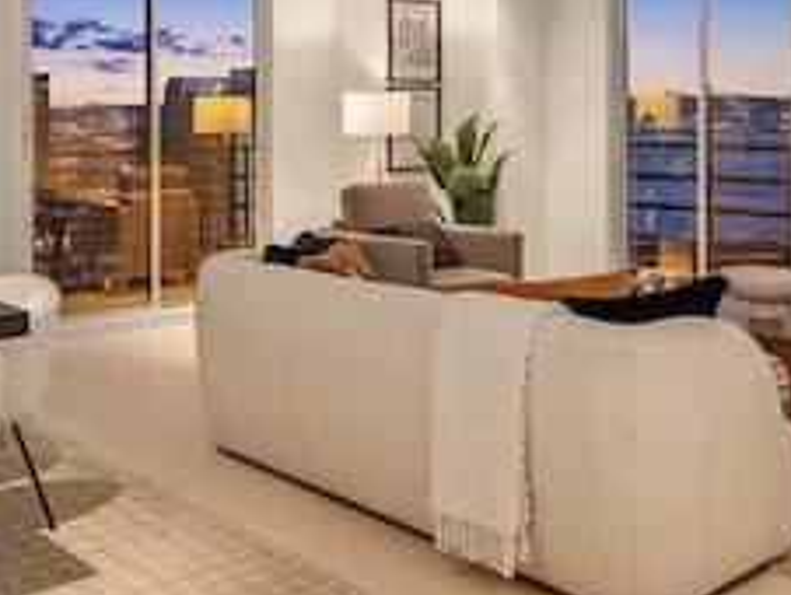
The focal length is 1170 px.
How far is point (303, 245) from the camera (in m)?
4.33
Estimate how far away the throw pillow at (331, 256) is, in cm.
410.0
